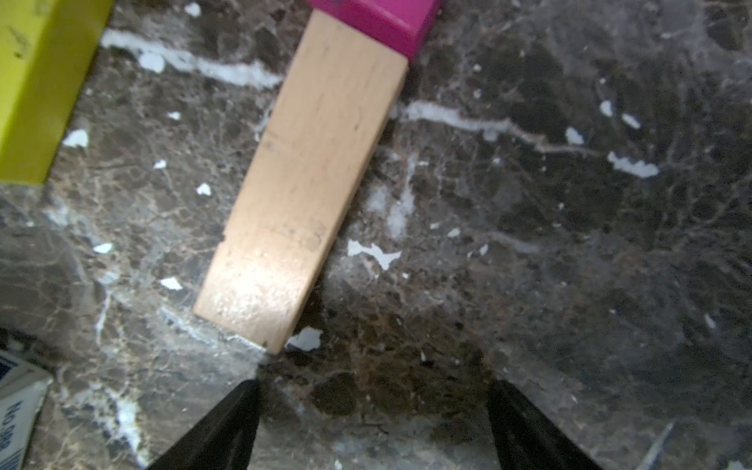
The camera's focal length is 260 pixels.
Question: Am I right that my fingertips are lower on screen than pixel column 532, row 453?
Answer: No.

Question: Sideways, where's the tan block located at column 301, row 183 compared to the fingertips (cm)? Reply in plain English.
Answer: For the tan block located at column 301, row 183: 2 centimeters left.

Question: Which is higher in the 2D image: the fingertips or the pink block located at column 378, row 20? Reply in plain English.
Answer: The pink block located at column 378, row 20 is higher in the 2D image.

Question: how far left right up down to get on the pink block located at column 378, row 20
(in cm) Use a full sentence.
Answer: Move 0 centimeters right and 11 centimeters up to align with the pink block located at column 378, row 20.

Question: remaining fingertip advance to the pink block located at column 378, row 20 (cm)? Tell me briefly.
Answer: Approx. 3 centimeters.

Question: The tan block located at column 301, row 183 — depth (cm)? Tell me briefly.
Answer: Somewhere near 8 centimeters.

